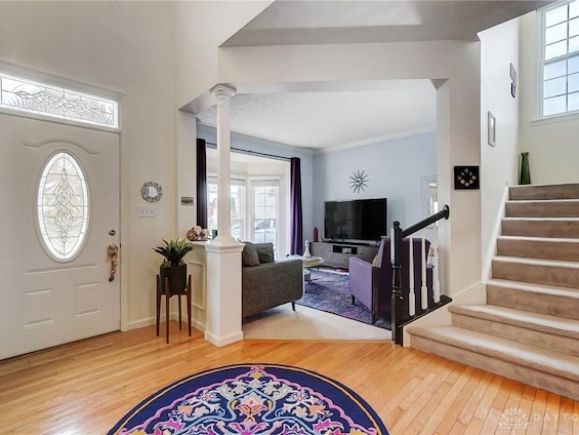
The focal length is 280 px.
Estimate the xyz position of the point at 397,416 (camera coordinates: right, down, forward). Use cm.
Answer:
(64, 118, 169)

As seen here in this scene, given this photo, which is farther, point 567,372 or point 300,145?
point 300,145

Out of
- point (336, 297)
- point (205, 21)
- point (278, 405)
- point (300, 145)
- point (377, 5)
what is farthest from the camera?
point (300, 145)

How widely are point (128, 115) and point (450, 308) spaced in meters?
3.76

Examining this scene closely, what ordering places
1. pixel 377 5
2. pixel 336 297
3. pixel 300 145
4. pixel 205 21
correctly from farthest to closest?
pixel 300 145
pixel 336 297
pixel 205 21
pixel 377 5

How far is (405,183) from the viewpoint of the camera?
228 inches

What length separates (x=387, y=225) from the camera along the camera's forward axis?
5945 millimetres

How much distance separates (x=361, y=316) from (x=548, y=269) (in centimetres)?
182

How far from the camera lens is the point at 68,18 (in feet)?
8.62

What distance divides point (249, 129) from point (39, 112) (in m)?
3.26

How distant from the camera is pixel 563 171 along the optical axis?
406cm

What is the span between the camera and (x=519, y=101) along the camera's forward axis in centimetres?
435

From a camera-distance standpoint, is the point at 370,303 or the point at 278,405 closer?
the point at 278,405

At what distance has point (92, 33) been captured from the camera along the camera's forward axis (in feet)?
9.10

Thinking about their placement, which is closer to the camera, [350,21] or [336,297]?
[350,21]

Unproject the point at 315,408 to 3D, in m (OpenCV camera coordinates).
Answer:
(0.16, 1.18, 1.76)

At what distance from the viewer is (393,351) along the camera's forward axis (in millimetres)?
2525

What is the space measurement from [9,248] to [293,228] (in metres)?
5.00

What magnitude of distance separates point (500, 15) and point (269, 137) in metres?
4.21

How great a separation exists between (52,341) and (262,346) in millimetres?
1931

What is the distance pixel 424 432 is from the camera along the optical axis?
1562mm

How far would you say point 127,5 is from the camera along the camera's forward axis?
2.98 meters

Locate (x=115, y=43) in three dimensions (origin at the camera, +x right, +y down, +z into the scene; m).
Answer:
(-1.82, -1.82, 2.92)
